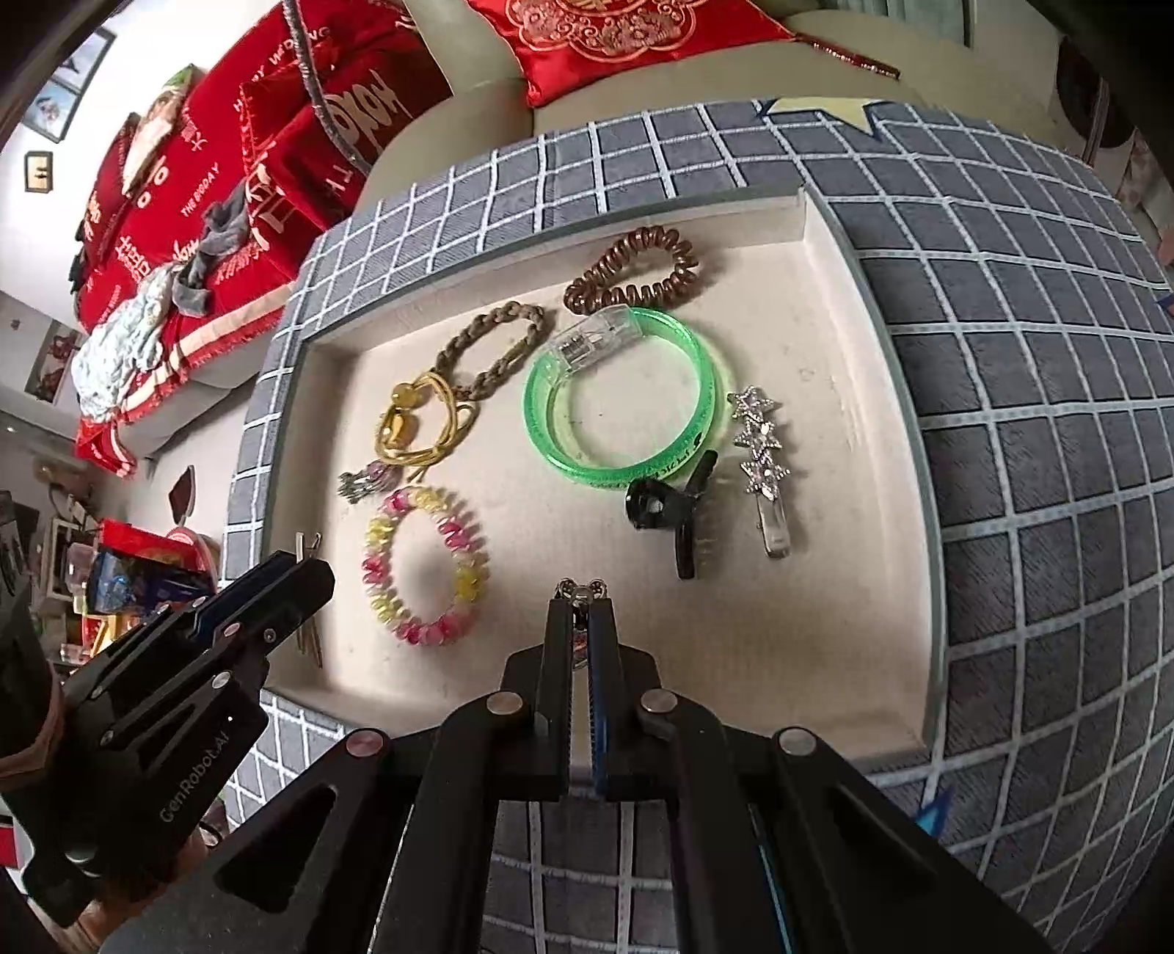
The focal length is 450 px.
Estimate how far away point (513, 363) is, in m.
0.204
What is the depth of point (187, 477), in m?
1.515
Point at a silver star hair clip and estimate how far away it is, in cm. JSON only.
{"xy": [764, 472], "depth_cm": 14.6}
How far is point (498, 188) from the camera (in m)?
0.262
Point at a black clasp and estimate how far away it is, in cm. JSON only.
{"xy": [654, 505], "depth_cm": 14.9}
